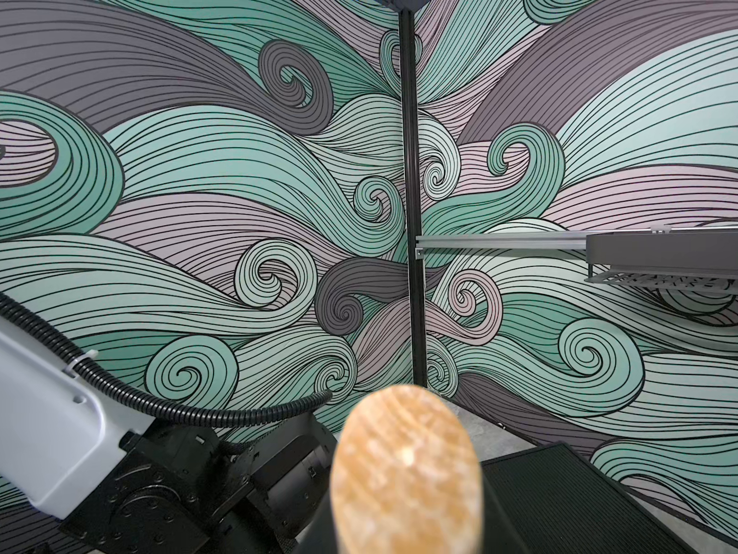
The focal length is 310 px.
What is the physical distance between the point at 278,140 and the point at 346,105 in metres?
0.19

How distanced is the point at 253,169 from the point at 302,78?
0.22 m

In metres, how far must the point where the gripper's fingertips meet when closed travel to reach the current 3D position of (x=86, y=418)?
0.22

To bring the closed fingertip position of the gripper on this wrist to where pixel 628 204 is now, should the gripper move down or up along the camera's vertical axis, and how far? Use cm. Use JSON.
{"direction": "up", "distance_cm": 16.1}

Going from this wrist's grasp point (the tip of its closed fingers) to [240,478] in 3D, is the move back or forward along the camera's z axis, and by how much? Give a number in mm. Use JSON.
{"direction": "forward", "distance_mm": 159}

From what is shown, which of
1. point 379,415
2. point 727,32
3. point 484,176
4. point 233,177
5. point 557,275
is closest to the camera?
point 379,415

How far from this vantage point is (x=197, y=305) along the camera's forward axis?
1.998 feet

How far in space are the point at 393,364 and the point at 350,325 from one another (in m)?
0.19

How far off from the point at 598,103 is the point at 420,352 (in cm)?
69.7

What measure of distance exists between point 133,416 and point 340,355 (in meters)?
0.57

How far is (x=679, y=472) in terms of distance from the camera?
45.0 centimetres

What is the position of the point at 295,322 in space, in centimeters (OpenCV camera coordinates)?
(-15.7, 9.5, 71.6)

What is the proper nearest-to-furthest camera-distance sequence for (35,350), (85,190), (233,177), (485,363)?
(35,350)
(85,190)
(233,177)
(485,363)

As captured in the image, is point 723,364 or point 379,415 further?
point 723,364

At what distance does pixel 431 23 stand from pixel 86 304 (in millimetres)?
892

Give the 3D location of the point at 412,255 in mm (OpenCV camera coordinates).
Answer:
(131, -56, 882)

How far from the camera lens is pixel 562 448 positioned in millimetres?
502

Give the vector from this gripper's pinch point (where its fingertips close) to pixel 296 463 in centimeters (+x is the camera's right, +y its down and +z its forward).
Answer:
(-6.7, 8.9, 16.2)

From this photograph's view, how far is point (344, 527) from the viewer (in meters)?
0.07

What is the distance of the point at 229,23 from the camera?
1.997 ft

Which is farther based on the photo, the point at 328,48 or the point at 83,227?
the point at 328,48

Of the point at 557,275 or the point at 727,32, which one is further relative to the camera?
the point at 557,275

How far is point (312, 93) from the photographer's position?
704 millimetres

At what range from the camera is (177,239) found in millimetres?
587

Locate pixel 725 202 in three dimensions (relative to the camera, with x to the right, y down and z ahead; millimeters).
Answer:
(493, -95, 373)

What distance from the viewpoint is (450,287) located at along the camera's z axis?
32.25 inches

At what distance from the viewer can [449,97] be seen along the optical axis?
0.74m
